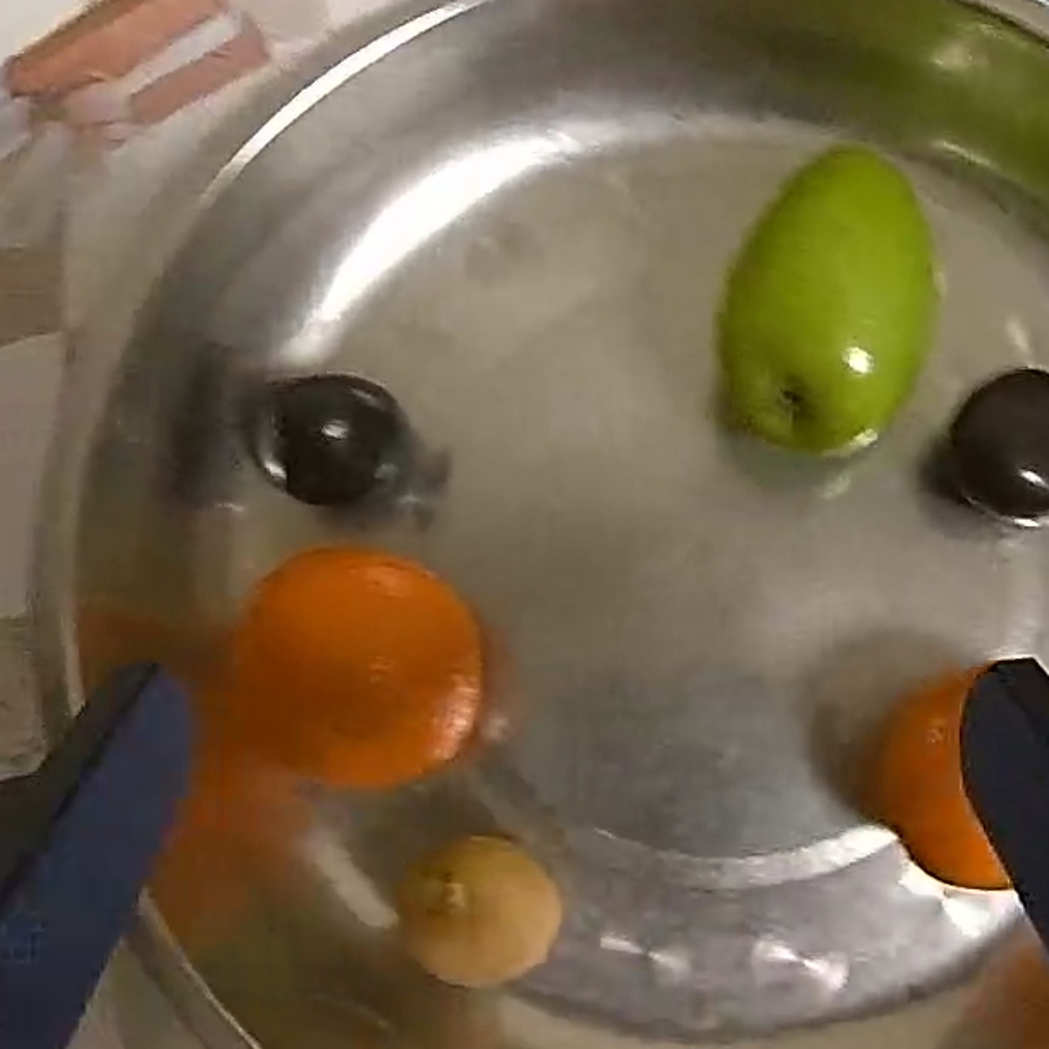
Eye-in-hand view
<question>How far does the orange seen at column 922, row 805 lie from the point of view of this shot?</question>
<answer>roughly 15 centimeters</answer>
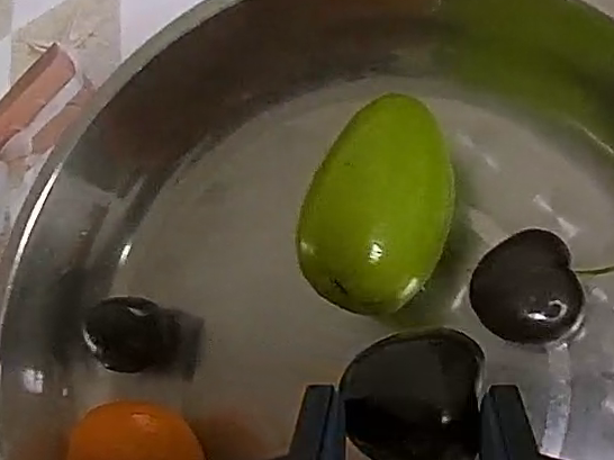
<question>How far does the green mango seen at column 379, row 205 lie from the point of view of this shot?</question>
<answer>roughly 16 centimeters</answer>
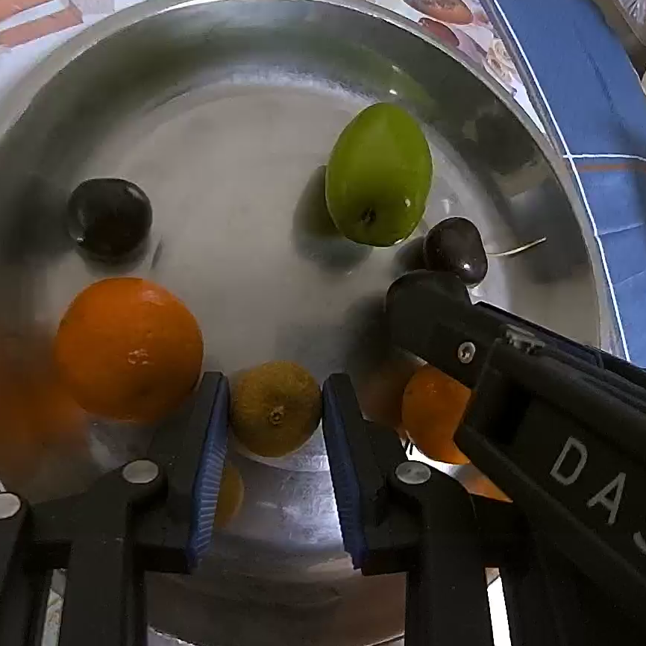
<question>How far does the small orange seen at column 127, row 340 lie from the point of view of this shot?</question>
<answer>roughly 11 centimeters</answer>
